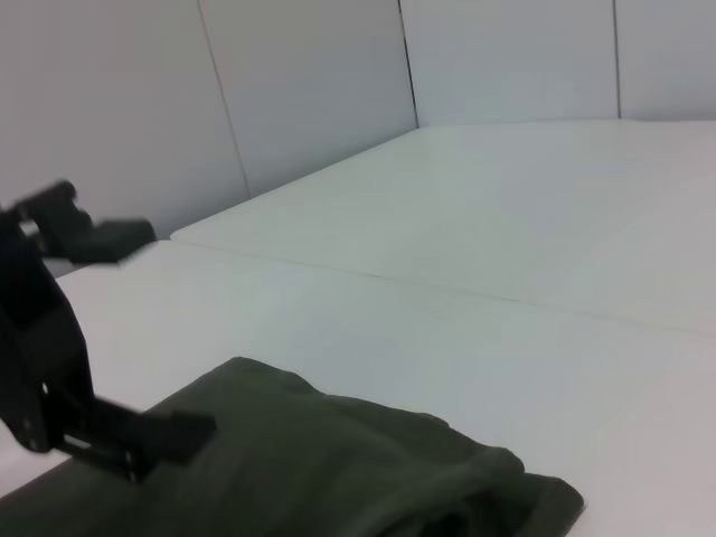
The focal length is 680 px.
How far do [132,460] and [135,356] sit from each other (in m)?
0.255

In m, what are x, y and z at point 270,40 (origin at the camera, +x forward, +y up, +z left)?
(1.105, 0.373, 0.153)

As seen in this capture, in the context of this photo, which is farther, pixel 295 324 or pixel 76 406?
pixel 295 324

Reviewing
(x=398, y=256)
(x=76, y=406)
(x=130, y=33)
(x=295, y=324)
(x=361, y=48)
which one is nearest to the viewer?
(x=76, y=406)

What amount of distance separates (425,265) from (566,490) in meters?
0.355

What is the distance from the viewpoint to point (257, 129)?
44.05 inches

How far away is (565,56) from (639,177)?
0.373m

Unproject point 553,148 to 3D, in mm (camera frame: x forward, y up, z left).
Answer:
(997, 179, -276)

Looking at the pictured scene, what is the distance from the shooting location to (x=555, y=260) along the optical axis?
2.017 ft

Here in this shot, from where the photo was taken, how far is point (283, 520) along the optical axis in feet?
1.131

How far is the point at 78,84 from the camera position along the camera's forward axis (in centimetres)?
92.2

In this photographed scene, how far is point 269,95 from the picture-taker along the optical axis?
1122 millimetres

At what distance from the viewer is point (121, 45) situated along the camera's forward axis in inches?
37.44

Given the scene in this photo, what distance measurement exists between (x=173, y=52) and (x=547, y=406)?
81.6cm

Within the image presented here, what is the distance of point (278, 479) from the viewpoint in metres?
0.372

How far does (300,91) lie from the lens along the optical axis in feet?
3.807

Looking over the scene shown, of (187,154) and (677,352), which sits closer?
(677,352)

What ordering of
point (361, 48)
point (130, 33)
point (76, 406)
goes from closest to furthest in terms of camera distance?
point (76, 406) → point (130, 33) → point (361, 48)

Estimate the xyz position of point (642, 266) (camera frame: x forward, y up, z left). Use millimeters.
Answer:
(563, 3, -229)

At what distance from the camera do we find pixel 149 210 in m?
1.019

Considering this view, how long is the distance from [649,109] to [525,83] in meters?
0.213

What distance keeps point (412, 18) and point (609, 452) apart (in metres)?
1.053

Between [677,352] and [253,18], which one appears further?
[253,18]
